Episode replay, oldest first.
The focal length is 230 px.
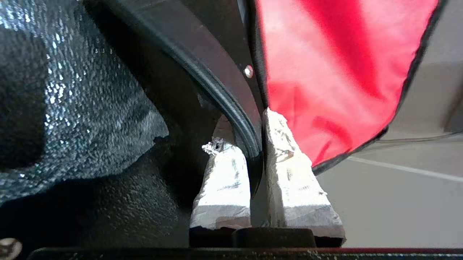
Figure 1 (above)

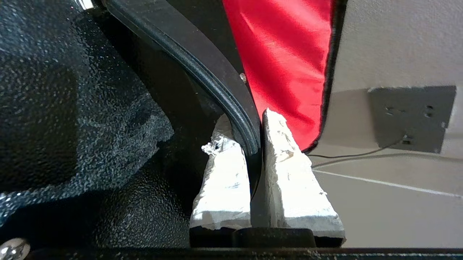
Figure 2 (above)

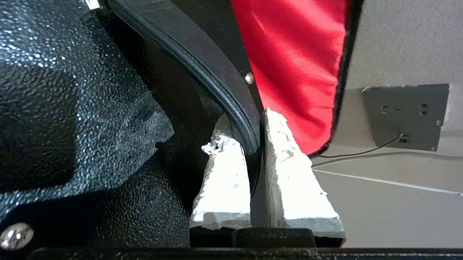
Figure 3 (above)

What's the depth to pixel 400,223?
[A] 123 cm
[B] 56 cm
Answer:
[B]
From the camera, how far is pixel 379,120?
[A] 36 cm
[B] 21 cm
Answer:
[A]
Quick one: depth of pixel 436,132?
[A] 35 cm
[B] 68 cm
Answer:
[A]
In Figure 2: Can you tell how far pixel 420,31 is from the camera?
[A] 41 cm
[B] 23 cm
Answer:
[B]
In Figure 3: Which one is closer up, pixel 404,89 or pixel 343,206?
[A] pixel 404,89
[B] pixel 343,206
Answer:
[A]
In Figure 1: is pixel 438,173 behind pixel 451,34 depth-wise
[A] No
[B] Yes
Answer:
[B]
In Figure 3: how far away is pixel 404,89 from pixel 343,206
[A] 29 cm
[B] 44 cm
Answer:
[B]
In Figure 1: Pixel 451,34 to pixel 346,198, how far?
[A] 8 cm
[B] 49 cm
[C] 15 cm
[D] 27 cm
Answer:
[B]
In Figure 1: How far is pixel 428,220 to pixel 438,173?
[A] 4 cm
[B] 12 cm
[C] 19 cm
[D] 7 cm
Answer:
[B]
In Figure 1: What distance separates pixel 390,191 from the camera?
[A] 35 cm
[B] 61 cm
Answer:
[B]
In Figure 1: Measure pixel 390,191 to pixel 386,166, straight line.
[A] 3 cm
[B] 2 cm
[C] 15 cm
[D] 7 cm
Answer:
[D]
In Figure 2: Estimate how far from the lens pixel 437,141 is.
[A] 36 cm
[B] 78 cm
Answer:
[A]
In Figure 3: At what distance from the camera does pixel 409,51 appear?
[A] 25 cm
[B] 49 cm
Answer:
[A]
